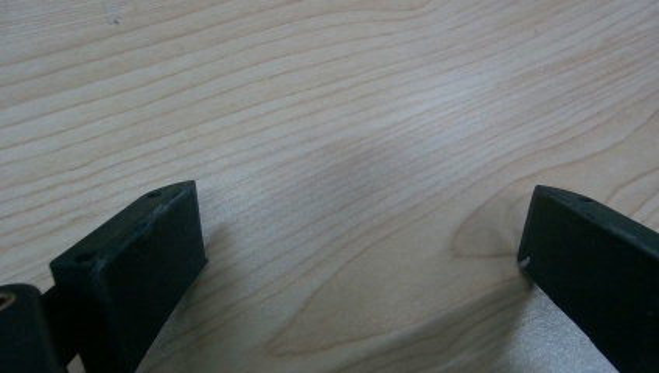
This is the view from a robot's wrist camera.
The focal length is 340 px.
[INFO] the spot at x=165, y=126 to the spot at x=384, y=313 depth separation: 2.5cm
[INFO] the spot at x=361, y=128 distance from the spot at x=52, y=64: 12.3cm
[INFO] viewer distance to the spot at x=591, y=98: 12.6cm
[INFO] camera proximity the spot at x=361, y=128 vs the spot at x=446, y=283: the spot at x=446, y=283
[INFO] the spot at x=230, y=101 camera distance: 12.5cm
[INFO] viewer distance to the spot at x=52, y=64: 13.1cm
